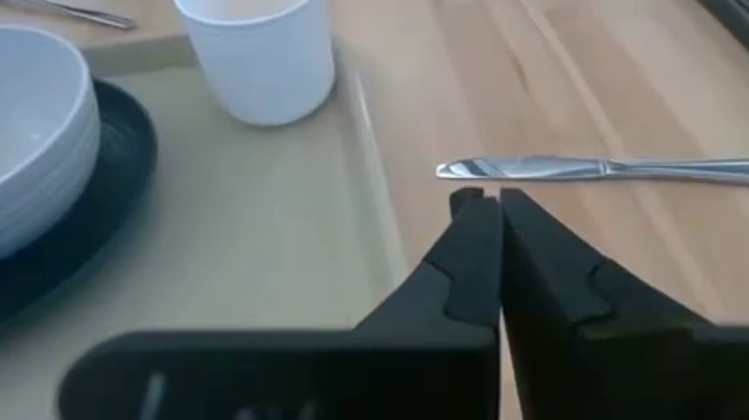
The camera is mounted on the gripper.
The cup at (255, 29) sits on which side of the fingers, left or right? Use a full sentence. With respect to the fingers, the cup at (255, 29) is located on the left.
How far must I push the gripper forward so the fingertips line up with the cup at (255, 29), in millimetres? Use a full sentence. The approach depth from the fingertips to the cup at (255, 29) is about 208 mm.
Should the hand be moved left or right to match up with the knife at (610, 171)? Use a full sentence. Aligning the TCP with the knife at (610, 171) requires a shift to the right.
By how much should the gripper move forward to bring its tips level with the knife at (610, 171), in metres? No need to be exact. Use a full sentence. The along-axis distance from the fingertips to the knife at (610, 171) works out to 0.22 m.
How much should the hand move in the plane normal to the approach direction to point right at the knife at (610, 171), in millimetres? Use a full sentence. In the end effector's frame, pointing the fingers straight at the knife at (610, 171) calls for a shift of 95 mm right and 91 mm down.
